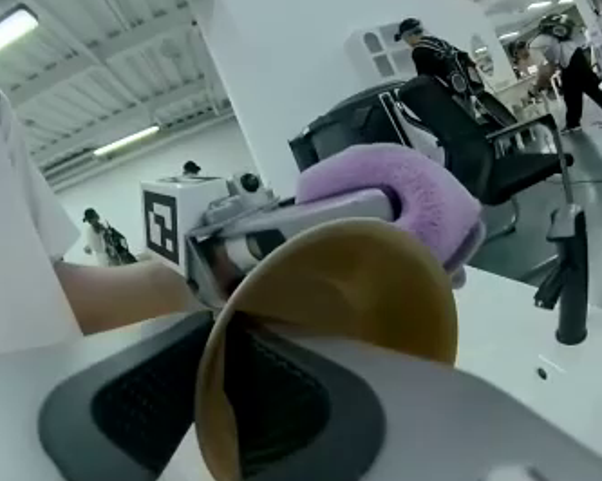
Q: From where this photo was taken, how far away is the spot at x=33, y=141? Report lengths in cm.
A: 248.7 cm.
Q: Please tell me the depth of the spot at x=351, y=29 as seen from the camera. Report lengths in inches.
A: 94.8 in.
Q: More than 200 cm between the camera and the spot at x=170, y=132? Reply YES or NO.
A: YES.
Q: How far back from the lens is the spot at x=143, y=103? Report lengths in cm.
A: 311.6 cm.
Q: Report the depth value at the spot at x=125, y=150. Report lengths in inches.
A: 168.5 in.
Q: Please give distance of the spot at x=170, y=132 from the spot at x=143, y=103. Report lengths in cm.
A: 134.8 cm.
